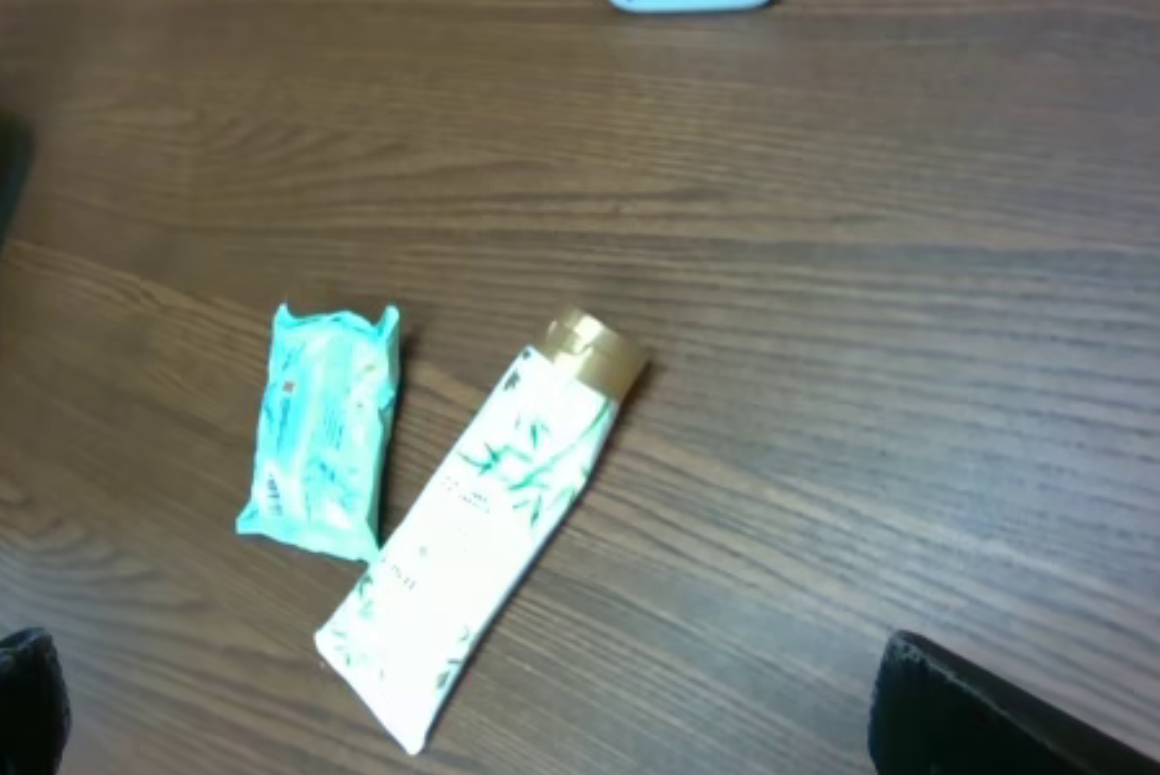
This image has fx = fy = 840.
* **the gold cap/the teal packet closer to camera:** The gold cap.
* **the teal packet long side:** 12 cm.
